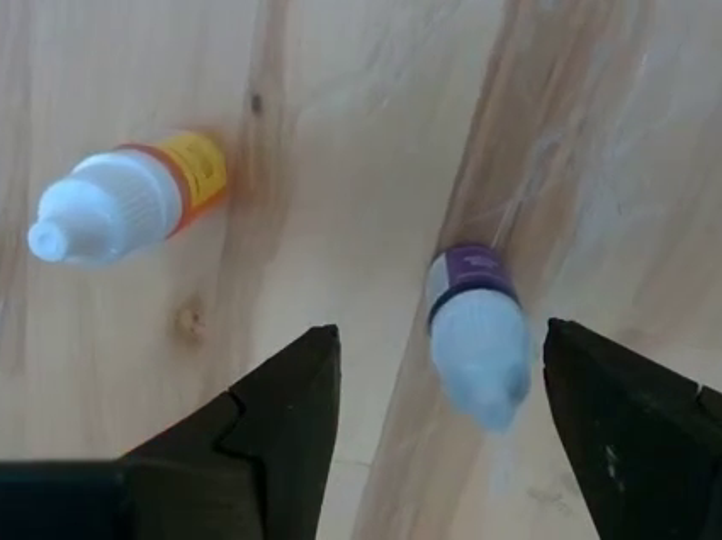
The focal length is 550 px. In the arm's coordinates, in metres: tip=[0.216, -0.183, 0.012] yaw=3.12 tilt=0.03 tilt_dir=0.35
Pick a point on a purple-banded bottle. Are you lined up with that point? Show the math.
Purple-banded bottle: pixel (479, 328)
Where the gripper would land: (437, 335)
Offset right in the image ≈ 0.007 m
Offset up in the image ≈ 0.005 m
Image right, in the arm's axes = (cos(yaw), sin(yaw)) = (cos(3.12), sin(3.12)) = (-1.000, 0.022)
Image up, in the arm's axes = (-sin(yaw), cos(yaw)) = (-0.022, -1.000)
Move = offset right * image right + offset up * image up = 0.007 * (-1.000, 0.022) + 0.005 * (-0.022, -1.000) = (-0.007, -0.005) m
Goal = tip + move = (0.216, -0.183) + (-0.007, -0.005) = (0.209, -0.188) m
Length of the move = sqrt((-0.007)^2 + (-0.005)^2) = 0.009 m
Lined up (within 0.02 m)? 0.009 < 0.02, so yes
